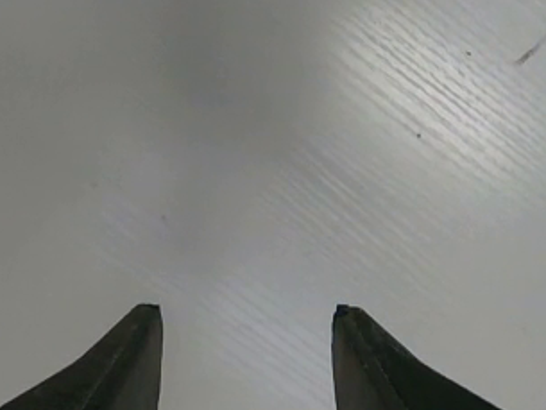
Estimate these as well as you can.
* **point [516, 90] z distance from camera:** 26.4 centimeters.
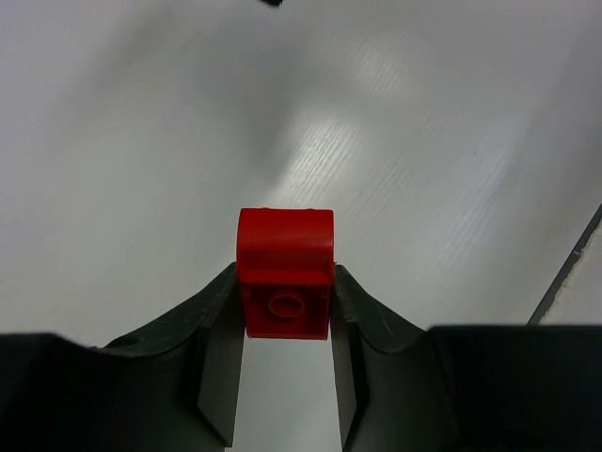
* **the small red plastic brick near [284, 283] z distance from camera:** 12.0 centimeters.
